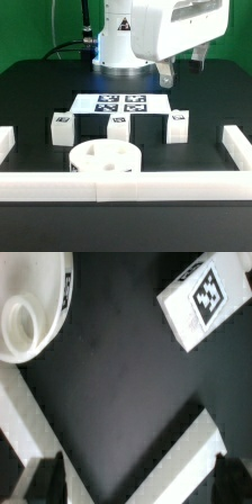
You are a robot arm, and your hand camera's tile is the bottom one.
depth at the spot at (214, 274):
15.2 centimeters
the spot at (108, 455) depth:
21.9 centimeters
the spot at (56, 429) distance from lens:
21.1 centimeters
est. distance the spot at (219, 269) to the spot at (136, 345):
8.8 centimeters
